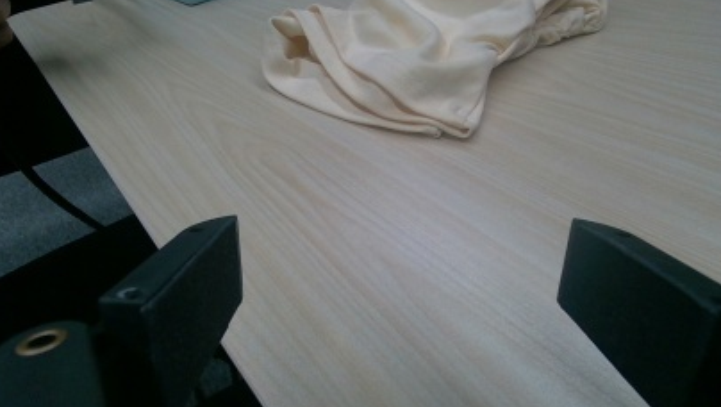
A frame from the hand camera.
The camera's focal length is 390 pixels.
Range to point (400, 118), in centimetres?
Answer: roughly 21.9 cm
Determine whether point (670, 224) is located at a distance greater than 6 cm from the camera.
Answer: yep
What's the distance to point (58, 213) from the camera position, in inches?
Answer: roughly 50.6 in
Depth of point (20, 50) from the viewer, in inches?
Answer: roughly 15.9 in
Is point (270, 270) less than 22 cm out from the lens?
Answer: yep
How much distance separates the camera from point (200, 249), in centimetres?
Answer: roughly 7.4 cm
